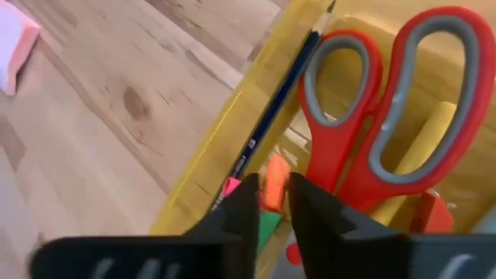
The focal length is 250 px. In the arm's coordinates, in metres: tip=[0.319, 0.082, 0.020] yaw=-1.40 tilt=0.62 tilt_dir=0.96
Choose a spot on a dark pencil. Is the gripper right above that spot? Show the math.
Dark pencil: at (273, 101)
Where the gripper would land: (277, 182)
Offset right in the image ≈ -0.012 m
Offset up in the image ≈ 0.042 m
Image right, in the arm's axes = (cos(yaw), sin(yaw)) = (cos(-1.40), sin(-1.40)) = (0.170, -0.985)
Image up, in the arm's axes = (-sin(yaw), cos(yaw)) = (0.985, 0.170)
Move = offset right · image right + offset up · image up = -0.012 · (0.170, -0.985) + 0.042 · (0.985, 0.170) = (0.039, 0.019) m
Goal = tip + move = (0.319, 0.082) + (0.039, 0.019) = (0.358, 0.101) m
Length of the move = √(0.039² + 0.019²) = 0.043 m
Lined up (within 0.02 m)? 0.043 ≥ 0.02, so no
